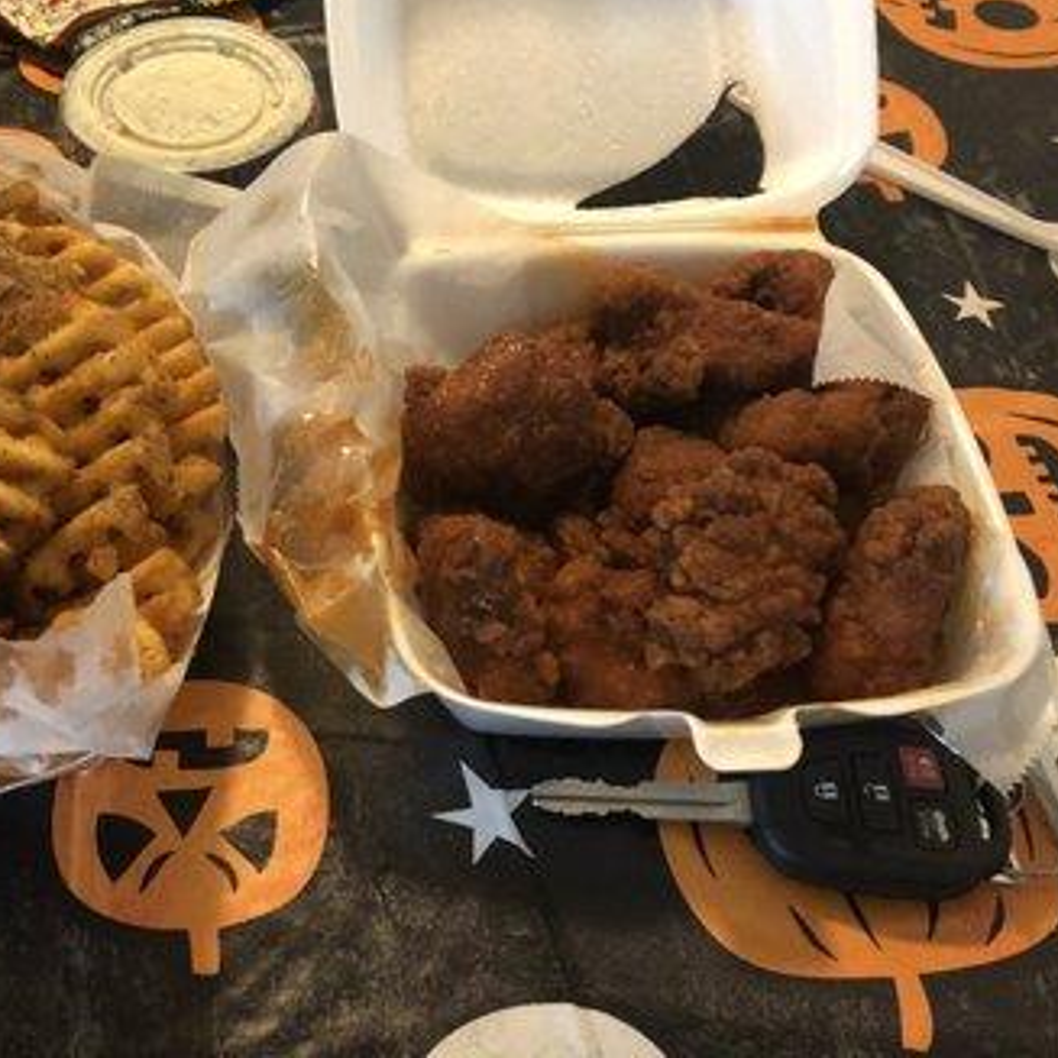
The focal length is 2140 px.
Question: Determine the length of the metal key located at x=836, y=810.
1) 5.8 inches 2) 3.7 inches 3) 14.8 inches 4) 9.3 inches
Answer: 2

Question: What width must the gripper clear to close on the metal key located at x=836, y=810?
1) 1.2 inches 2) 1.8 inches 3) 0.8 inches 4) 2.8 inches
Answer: 1

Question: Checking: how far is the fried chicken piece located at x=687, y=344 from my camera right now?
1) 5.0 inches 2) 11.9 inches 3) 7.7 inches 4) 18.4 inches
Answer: 4

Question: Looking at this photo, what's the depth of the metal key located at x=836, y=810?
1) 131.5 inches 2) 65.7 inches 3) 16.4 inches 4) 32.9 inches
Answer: 3

